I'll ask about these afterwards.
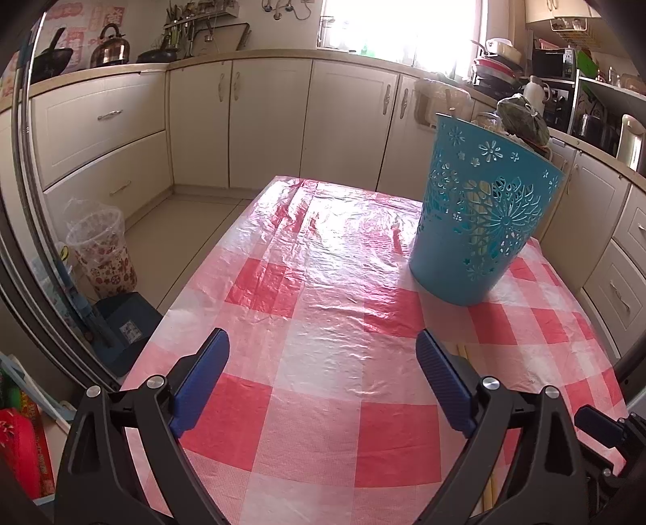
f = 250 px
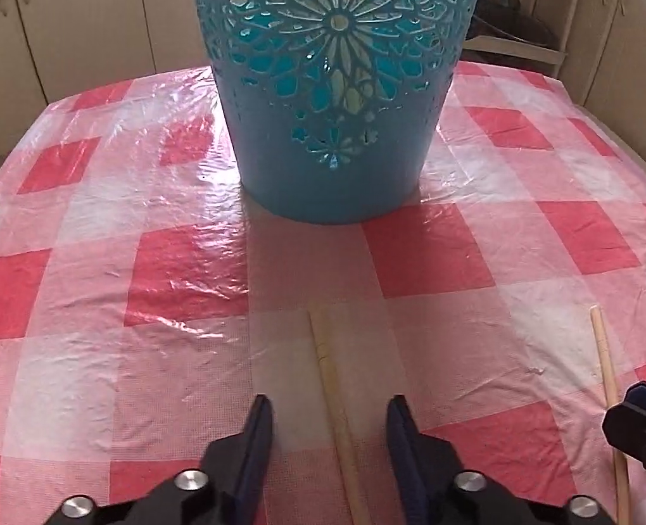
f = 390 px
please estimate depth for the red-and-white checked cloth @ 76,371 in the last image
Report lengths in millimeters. 130 millimetres.
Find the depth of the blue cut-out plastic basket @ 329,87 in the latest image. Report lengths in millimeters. 129 millimetres.
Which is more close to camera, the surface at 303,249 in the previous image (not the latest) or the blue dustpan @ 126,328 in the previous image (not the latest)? The surface at 303,249 in the previous image (not the latest).
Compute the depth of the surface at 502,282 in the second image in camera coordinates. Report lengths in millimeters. 165 millimetres.
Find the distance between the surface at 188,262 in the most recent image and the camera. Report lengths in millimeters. 168 millimetres.
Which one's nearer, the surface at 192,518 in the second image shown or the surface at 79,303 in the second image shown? The surface at 192,518 in the second image shown.
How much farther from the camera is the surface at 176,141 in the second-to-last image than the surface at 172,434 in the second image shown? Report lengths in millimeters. 918 millimetres.
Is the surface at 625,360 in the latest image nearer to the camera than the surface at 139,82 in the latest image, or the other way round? The surface at 625,360 in the latest image.
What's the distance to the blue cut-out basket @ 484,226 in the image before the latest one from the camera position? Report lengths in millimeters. 160 millimetres.
